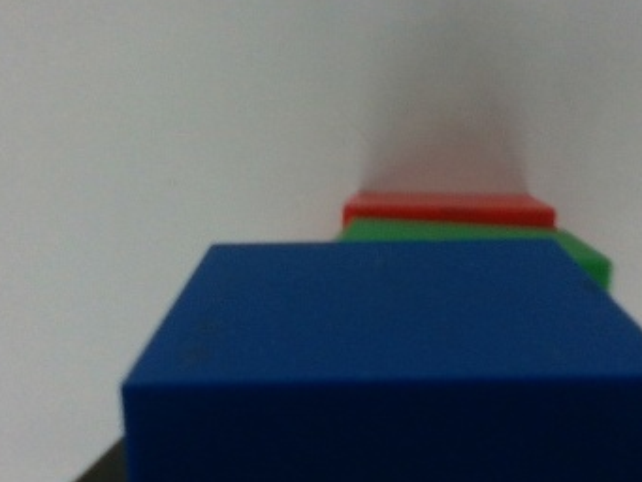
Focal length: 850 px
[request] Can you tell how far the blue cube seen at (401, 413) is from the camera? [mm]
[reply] That's 84 mm.
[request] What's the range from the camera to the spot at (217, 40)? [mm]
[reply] 239 mm from the camera.
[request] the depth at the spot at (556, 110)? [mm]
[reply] Roughly 234 mm from the viewpoint.
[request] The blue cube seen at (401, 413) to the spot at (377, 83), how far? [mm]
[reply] I get 164 mm.
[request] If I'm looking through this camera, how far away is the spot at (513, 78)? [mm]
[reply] It's about 234 mm away.
